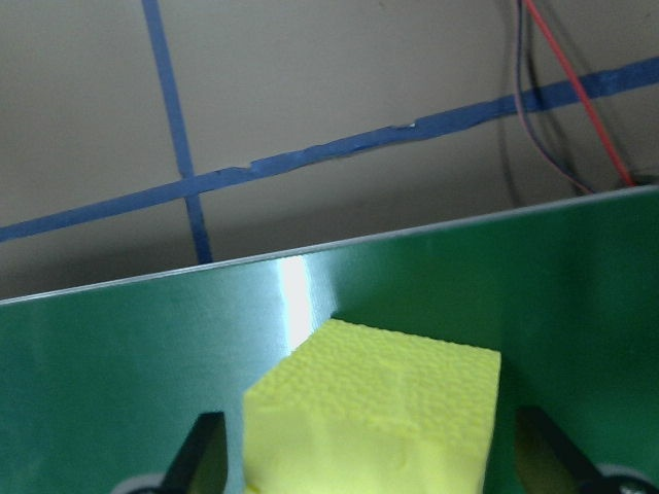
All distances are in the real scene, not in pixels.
### How far is the point at column 99, row 324 away from the point at column 72, row 91?
Best guess: 6 in.

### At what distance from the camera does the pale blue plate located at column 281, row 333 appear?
The camera can't see the pale blue plate from here.

### What's the z-distance of the green conveyor located at column 125, row 351 from the camera?
About 8 in.

### The point at column 65, row 384: more than 4.5 in from the lens or not? (Y/N)
Y.

